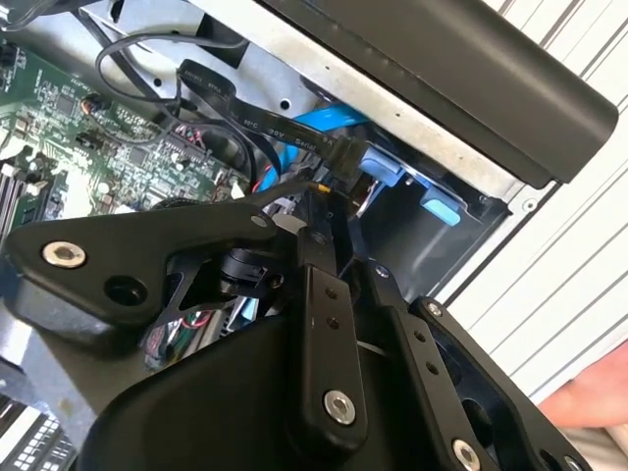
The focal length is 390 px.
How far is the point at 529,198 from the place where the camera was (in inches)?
5.70

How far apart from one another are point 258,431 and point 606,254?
369 millimetres

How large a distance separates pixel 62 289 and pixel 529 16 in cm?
30.7

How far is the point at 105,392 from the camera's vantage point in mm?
63

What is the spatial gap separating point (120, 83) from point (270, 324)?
27.1cm

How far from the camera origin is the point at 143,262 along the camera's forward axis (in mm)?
77

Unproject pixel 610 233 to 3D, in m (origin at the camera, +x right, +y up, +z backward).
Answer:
(0.247, 0.001, -0.318)

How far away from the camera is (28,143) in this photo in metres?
0.294

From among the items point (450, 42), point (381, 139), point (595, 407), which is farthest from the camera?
point (595, 407)

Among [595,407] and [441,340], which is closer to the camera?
[441,340]

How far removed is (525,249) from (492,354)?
117 mm

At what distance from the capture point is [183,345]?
0.314 meters

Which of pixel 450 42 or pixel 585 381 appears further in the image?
pixel 585 381

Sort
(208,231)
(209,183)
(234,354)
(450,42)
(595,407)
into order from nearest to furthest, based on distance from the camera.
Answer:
(234,354)
(208,231)
(450,42)
(209,183)
(595,407)

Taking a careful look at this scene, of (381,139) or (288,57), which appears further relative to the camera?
(381,139)

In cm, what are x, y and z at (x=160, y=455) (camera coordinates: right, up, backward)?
(-2.1, -3.1, -5.4)

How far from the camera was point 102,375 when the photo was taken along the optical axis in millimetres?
65

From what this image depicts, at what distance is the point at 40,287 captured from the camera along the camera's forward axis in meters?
0.062

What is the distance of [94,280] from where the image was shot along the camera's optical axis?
6.8cm

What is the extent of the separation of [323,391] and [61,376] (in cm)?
4.3

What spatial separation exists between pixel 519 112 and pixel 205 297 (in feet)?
0.389

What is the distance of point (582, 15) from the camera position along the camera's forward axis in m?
0.255

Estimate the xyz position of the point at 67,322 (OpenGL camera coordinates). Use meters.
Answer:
(-0.041, -0.015, -0.064)
